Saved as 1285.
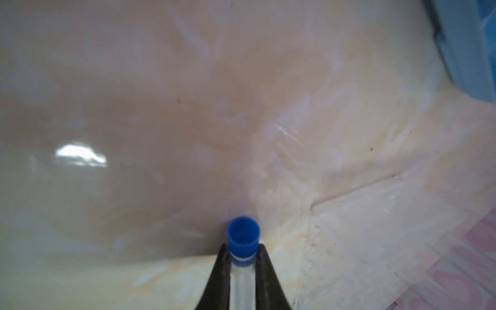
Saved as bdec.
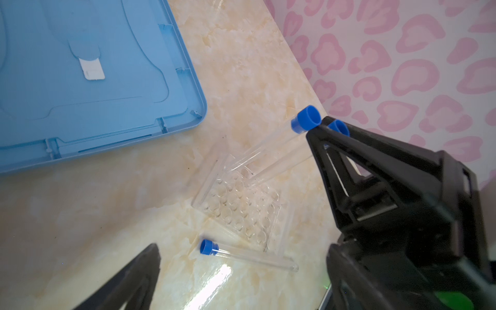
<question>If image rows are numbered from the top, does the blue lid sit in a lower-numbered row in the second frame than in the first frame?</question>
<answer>yes</answer>
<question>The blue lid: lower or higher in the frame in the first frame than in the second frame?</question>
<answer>lower</answer>
